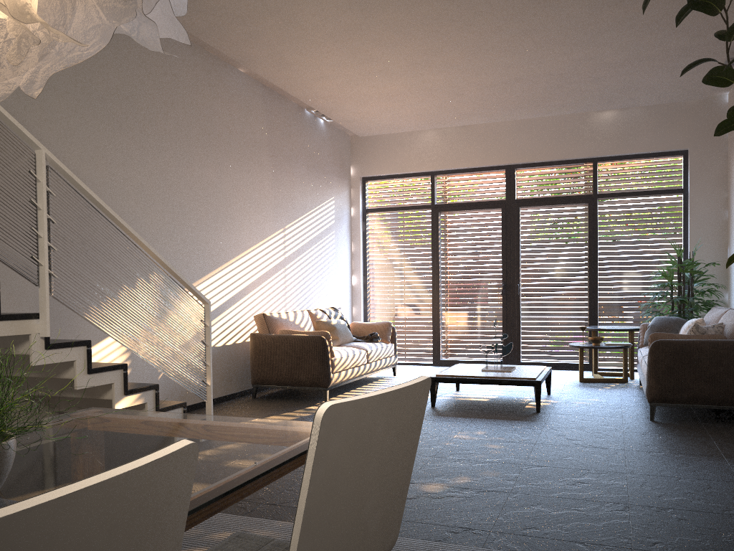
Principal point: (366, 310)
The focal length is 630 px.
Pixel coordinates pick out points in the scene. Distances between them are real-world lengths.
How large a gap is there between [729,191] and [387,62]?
4692 mm

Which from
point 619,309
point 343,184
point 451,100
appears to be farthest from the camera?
point 343,184

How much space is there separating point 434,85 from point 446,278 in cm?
318

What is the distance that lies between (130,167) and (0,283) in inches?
62.7

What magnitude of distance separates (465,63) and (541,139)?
2.75 metres

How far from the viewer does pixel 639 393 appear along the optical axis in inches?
266

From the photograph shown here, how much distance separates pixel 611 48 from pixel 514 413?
361cm

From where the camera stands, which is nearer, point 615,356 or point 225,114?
point 225,114

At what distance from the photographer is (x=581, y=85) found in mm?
7186

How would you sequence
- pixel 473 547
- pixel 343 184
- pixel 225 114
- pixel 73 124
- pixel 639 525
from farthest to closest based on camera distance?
pixel 343 184 → pixel 225 114 → pixel 73 124 → pixel 639 525 → pixel 473 547

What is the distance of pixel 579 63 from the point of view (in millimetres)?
6482

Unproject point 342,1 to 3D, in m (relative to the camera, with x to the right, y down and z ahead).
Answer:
(-0.20, -2.45, 5.04)

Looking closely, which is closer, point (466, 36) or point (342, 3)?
point (342, 3)

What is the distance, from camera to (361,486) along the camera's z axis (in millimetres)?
1216

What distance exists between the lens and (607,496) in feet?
11.2

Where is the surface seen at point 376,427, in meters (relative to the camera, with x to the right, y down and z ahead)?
(0.02, 0.22, 1.21)

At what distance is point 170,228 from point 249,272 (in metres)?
1.39

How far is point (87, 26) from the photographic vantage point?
1.39 m

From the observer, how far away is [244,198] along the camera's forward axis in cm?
697

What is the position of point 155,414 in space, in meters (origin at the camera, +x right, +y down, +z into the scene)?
(-0.69, 0.34, 2.08)

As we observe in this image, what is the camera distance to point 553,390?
7035 millimetres

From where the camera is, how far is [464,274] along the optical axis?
9422 mm

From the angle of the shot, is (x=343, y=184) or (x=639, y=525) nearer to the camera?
(x=639, y=525)
